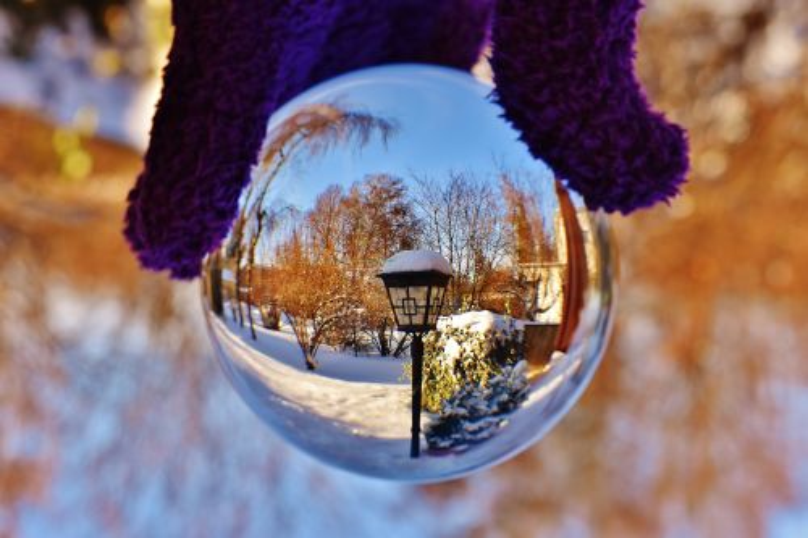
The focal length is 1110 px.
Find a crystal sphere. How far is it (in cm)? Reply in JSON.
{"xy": [406, 278], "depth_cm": 20.5}
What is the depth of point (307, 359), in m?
0.21
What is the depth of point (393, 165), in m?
0.21
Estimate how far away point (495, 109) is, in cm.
22.2
